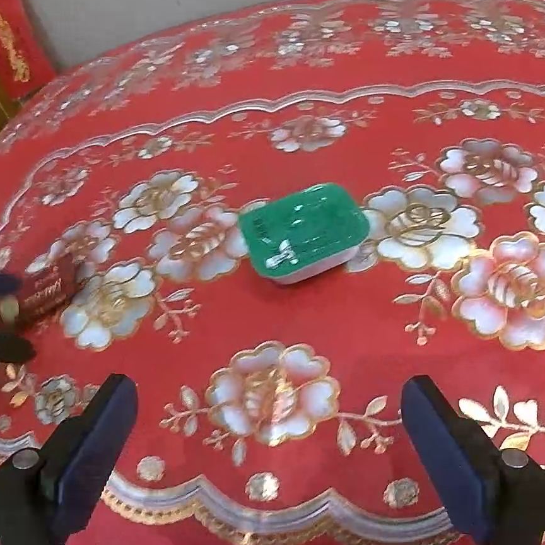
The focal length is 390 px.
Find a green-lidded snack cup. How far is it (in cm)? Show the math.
Location: (307, 233)
Edge pixels: (249, 254), (362, 213)
Size in the image = √((362 − 249)² + (254 − 213)²) = 120 px
Actual size ≈ 5.3 cm
Distance from the camera = focal length × actual size ÷ size in the image = 390 × 5.3 ÷ 120 = 17.2 cm
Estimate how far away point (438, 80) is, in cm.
24.3
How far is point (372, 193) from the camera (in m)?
0.194
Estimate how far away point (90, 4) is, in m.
0.478
